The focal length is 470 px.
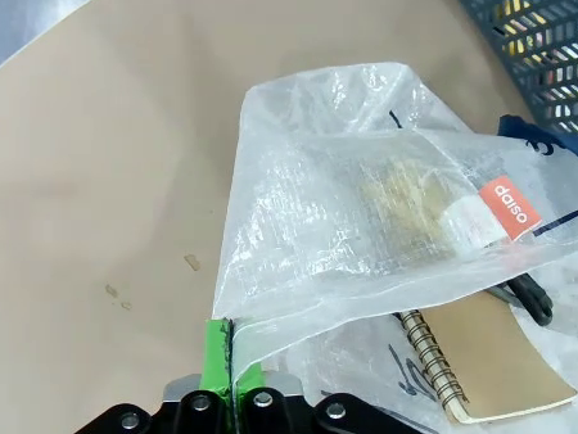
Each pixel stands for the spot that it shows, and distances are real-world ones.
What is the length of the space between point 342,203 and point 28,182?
21.0cm

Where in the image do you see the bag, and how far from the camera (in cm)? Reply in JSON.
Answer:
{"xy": [359, 195], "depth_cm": 21.2}

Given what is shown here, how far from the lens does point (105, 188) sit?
0.962ft

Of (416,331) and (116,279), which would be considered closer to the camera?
(416,331)

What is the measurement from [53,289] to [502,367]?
29.2 cm

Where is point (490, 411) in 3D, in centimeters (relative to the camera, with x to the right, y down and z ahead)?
(10.8, 10.2, 21.8)

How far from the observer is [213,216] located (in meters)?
0.316

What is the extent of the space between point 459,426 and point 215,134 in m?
0.237

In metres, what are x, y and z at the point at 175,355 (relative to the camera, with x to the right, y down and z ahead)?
(-0.080, 0.098, 0.314)

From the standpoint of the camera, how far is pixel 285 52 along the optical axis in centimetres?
32.3

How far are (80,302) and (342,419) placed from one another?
24.8 cm

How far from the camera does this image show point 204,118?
31.0 cm

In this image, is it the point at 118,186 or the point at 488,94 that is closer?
the point at 118,186

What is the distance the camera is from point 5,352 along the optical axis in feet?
0.907

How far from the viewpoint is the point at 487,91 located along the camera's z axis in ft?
1.242

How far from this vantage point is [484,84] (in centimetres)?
37.8

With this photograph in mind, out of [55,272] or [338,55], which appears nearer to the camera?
[55,272]

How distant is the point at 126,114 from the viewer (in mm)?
294
